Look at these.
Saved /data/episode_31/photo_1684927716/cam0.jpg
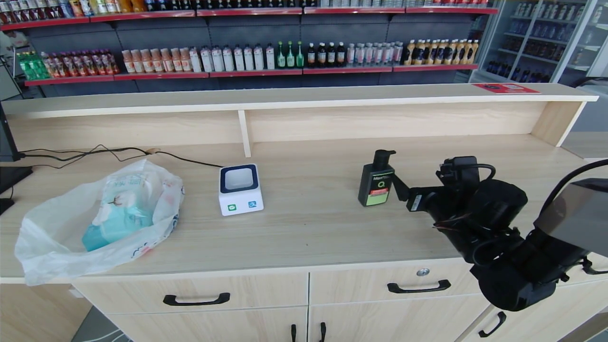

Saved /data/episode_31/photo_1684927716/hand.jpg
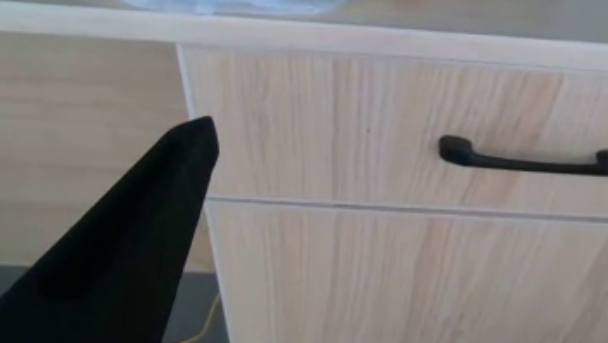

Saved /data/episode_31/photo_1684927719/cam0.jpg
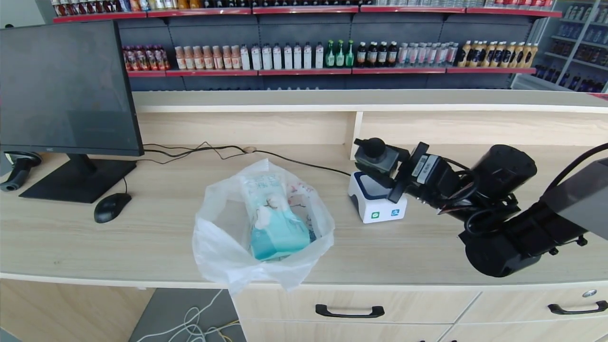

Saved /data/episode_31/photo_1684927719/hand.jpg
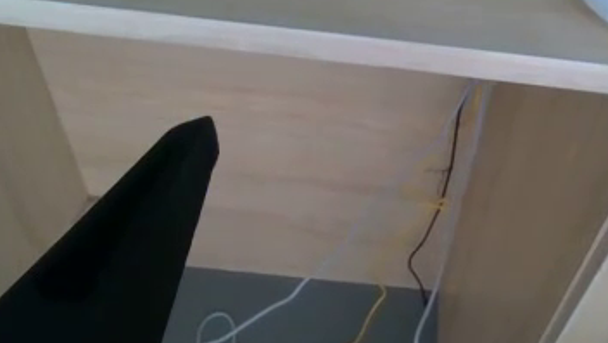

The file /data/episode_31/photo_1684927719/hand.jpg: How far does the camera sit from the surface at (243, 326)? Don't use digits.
fifty-two inches

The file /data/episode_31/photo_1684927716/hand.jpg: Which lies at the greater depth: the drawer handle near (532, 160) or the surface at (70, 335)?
the drawer handle near (532, 160)

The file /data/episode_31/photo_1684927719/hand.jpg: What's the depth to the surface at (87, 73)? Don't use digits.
forty-two inches

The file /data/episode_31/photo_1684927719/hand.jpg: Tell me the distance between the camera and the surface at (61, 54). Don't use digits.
forty-one inches

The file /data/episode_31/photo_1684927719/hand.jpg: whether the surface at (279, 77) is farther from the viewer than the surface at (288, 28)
yep

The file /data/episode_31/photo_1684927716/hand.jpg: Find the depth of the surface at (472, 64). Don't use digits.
fourteen inches

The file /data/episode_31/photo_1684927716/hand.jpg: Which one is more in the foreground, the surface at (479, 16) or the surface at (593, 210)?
the surface at (479, 16)

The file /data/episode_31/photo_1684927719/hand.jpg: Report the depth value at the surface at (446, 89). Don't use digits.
thirty-eight inches

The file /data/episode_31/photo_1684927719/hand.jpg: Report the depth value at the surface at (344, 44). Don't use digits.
fourteen inches

